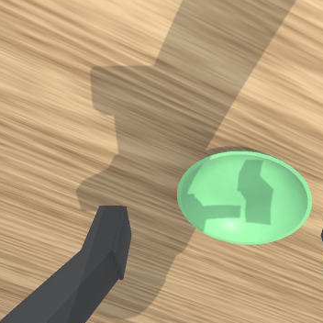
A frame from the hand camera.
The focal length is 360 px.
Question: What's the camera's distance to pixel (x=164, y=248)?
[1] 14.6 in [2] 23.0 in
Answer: 1

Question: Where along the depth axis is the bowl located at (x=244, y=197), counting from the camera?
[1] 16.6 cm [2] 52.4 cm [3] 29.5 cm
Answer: 3

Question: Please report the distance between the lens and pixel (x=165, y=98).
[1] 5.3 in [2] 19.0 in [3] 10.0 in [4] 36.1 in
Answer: 3

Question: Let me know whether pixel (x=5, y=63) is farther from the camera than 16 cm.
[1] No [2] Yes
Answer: 2

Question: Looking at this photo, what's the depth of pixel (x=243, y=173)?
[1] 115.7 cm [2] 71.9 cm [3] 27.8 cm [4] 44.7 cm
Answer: 3

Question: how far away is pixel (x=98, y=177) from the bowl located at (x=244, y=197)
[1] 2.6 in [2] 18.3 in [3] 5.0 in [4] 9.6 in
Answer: 3

